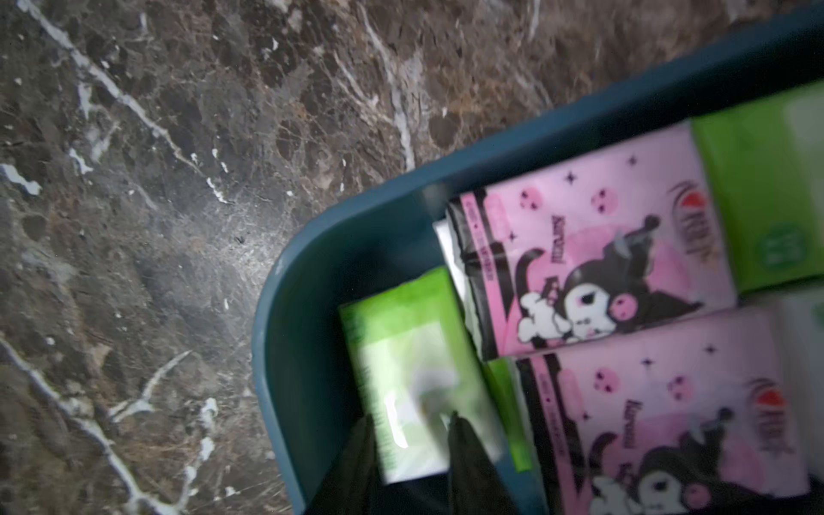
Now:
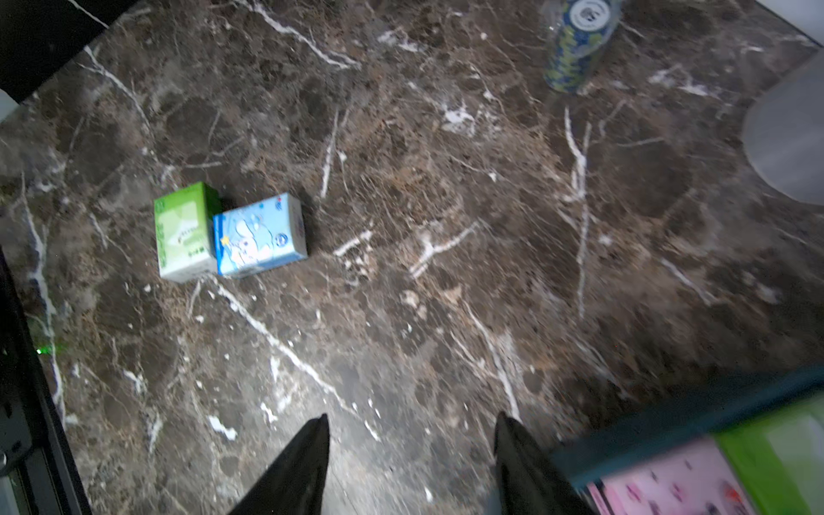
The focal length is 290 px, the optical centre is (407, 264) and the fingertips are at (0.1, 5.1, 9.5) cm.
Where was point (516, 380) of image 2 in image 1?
[419, 128]
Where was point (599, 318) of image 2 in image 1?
[558, 36]
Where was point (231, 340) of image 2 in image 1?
[22, 56]
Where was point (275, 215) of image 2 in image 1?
out of view
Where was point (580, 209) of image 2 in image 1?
out of view
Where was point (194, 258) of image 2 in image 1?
out of view
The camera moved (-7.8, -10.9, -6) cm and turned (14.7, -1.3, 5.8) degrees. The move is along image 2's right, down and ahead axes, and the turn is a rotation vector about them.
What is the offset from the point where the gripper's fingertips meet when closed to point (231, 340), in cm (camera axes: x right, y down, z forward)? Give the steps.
Same point in image 1: (22, 56)
Lens distortion: small
With the camera's turn undone = (22, 56) rotated by (-14.7, 1.3, -5.8) degrees = (69, 189)
Disparity in x = 69 - 231 = -162 px
Pixels from centre = 69 - 407 = -338 px
Depth = (focal length × move right - pixels from centre × move ahead) / disparity = (290 × (-7.8) - (-338) × (-6)) / (-162) = (-2262 - 2028) / (-162) = -4290 / (-162) = 26.5 cm
Right of the camera ≈ -16.2 cm
Down from the camera ≈ 6.5 cm
Offset = (right, down, depth) - fingertips = (-16.2, 6.5, 26.5) - (0.1, 5.1, 9.5) = (-16.3, 1.4, 17.0) cm
If I closed now, would that point be between the fingertips? no
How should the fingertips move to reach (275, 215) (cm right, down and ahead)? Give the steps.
Same point in image 1: out of view, so can't triangulate
Depth by eye ≈ 24.6 cm
Right of the camera ≈ -11.3 cm
Down from the camera ≈ -3.8 cm
Offset = (right, down, depth) - fingertips = (-11.3, -3.8, 24.6) - (0.1, 5.1, 9.5) = (-11.4, -8.9, 15.1) cm
If I closed now, would that point be between the fingertips? no
